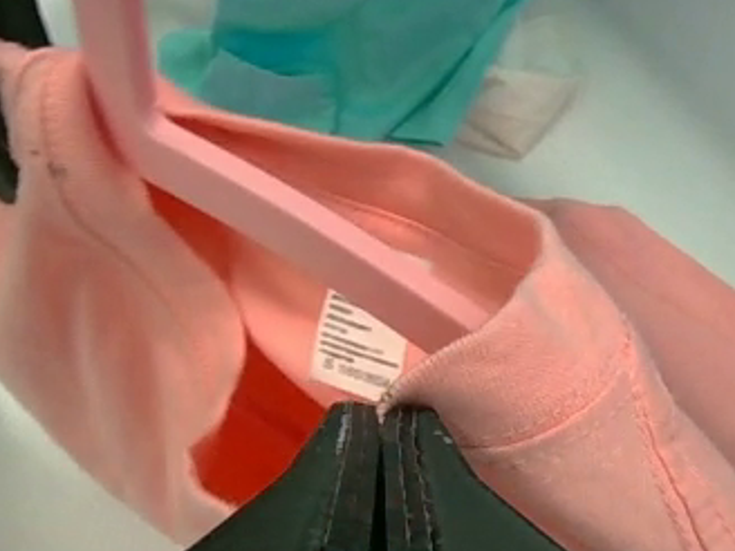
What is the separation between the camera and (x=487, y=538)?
8.5 centimetres

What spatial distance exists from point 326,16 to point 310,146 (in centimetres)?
40.0

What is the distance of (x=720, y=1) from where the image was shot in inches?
27.37

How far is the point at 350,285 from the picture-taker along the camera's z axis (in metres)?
0.172

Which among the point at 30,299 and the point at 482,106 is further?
the point at 482,106

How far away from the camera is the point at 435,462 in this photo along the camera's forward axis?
4.32 inches

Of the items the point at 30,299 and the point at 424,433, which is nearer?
the point at 424,433

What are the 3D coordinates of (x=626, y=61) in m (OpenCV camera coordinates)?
(0.195, -0.161, 0.664)

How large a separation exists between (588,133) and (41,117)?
0.498 metres

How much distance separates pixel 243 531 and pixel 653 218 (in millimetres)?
566

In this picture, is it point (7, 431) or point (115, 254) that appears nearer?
point (115, 254)

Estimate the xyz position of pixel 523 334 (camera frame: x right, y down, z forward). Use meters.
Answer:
(0.025, 0.010, 0.140)

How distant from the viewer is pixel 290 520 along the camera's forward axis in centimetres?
9.1

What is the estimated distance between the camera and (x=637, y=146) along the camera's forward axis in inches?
24.96

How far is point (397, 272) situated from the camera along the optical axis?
6.57 inches

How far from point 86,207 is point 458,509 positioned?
0.464 feet

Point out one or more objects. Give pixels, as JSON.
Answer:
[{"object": "white label", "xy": [357, 337]}]

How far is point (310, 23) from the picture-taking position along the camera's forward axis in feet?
1.845
